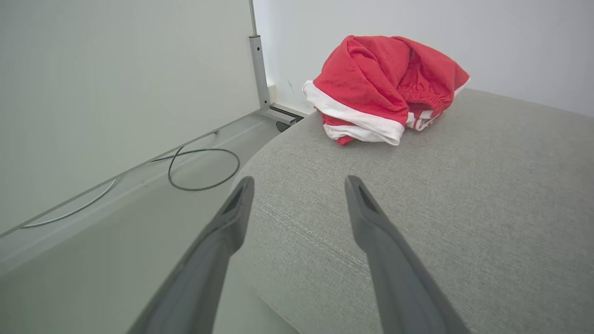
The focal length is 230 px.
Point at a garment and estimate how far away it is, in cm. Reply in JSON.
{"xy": [388, 84], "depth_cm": 25.7}
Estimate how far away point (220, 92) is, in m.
0.849
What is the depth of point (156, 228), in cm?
62.3
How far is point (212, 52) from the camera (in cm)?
76.8
